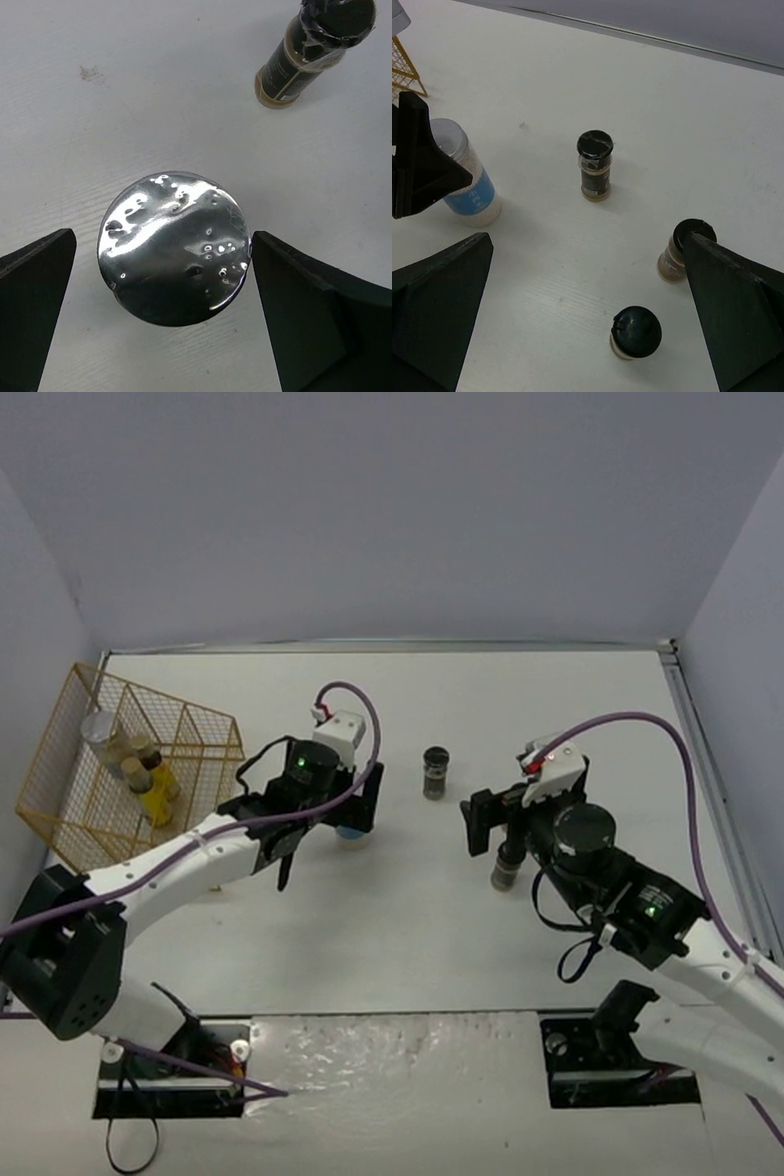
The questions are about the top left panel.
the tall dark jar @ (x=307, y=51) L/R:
Right.
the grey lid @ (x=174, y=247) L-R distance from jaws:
0.5 cm to the right.
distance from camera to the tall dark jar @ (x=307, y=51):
19.0 cm.
